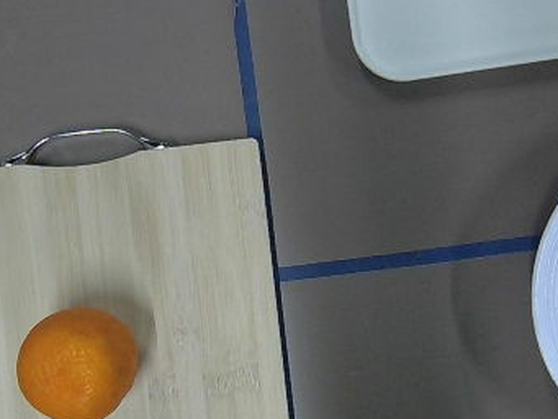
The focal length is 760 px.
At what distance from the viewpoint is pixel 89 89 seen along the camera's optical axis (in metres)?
0.527

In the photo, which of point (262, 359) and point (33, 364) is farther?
point (262, 359)

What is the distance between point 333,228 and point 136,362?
16.1cm

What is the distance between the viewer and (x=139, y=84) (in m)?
0.528

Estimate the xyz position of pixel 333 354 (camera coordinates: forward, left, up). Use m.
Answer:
(0.523, -0.037, -0.100)

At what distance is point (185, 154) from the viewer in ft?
1.710

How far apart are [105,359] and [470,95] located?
0.299m

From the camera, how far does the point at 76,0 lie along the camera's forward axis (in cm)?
52.9

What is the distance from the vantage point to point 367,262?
1.726ft

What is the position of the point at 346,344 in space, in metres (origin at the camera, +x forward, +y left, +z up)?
(0.523, -0.046, -0.093)

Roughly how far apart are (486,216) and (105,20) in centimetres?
29.4

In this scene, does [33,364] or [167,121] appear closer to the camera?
[33,364]

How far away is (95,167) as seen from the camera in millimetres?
520

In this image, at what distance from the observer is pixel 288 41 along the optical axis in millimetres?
530

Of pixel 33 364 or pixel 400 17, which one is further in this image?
pixel 400 17

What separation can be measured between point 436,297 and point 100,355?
23.1 centimetres

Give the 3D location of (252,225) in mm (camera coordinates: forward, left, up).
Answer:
(519, 18, -11)

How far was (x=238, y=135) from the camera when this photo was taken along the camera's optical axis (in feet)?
1.731

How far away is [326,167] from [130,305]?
0.541ft

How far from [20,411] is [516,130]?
0.392m

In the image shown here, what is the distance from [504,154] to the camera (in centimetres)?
53.0
